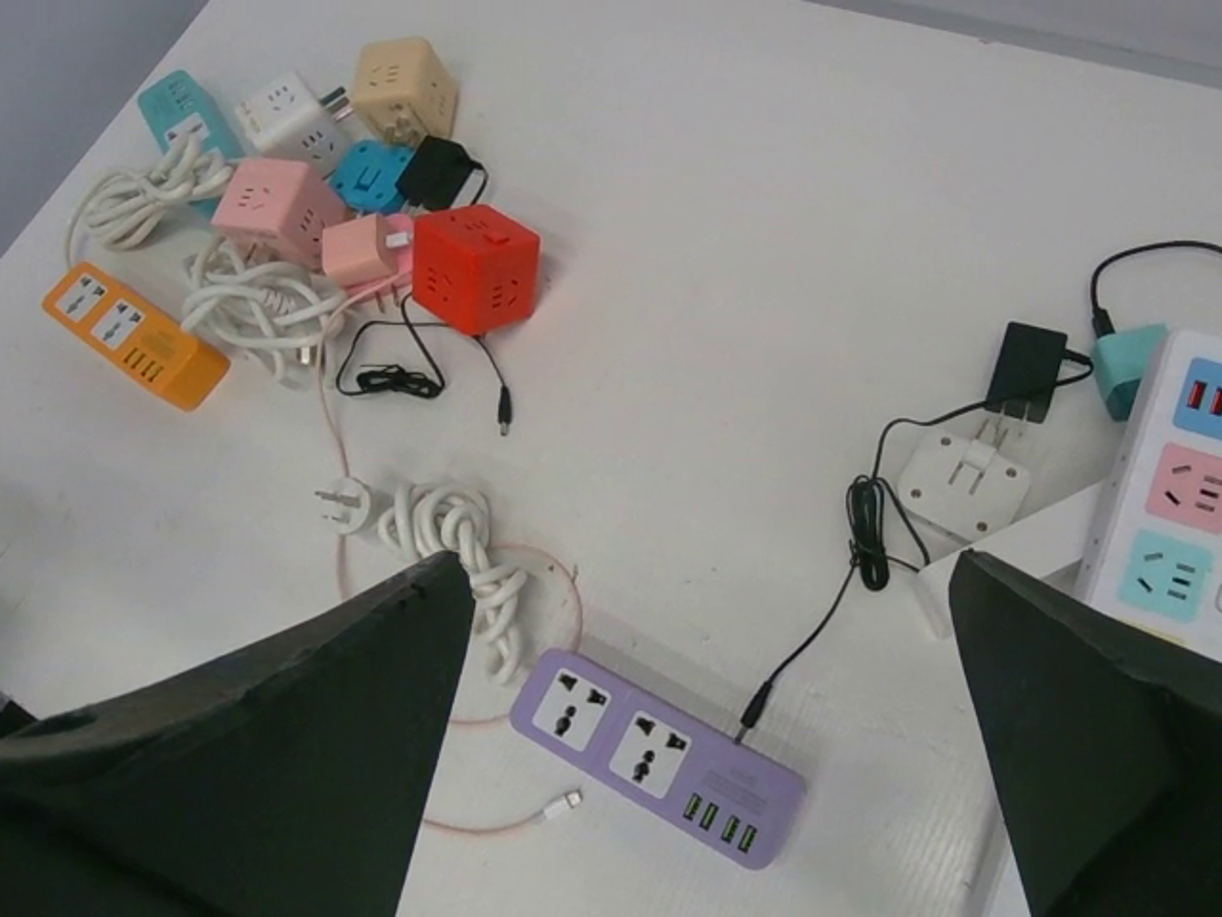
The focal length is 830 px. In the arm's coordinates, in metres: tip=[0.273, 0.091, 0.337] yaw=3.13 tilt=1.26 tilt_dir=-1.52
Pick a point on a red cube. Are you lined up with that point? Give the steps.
Red cube: pixel (474, 277)
Where the gripper would land, going straight down: (826, 711)
Error right in the image ≈ -0.198 m
Error up in the image ≈ 0.251 m
Image right, in the arm's axes = (cos(yaw), sin(yaw)) = (cos(3.13), sin(3.13)) = (-1.000, 0.012)
Image up, in the arm's axes = (-sin(yaw), cos(yaw)) = (-0.012, -1.000)
Move = error right × image right + error up × image up = -0.198 × (-1.000, 0.012) + 0.251 × (-0.012, -1.000) = (0.195, -0.253) m
Target = tip + move = (0.273, 0.091) + (0.195, -0.253) = (0.468, -0.162) m
Distance to move = √(0.195² + (-0.253)²) = 0.319 m
Lined up (within 0.02 m)? 0.319 ≥ 0.02, so no
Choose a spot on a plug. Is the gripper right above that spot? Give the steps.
Plug: pixel (352, 501)
Where the gripper would land, going straight down: (826, 711)
Error right in the image ≈ -0.271 m
Error up in the image ≈ 0.120 m
Image right, in the arm's axes = (cos(yaw), sin(yaw)) = (cos(3.13), sin(3.13)) = (-1.000, 0.012)
Image up, in the arm's axes = (-sin(yaw), cos(yaw)) = (-0.012, -1.000)
Move = error right × image right + error up × image up = -0.271 × (-1.000, 0.012) + 0.120 × (-0.012, -1.000) = (0.270, -0.123) m
Target = tip + move = (0.273, 0.091) + (0.270, -0.123) = (0.543, -0.032) m
Distance to move = √(0.270² + (-0.123)²) = 0.297 m
Lined up (within 0.02 m)? 0.297 ≥ 0.02, so no
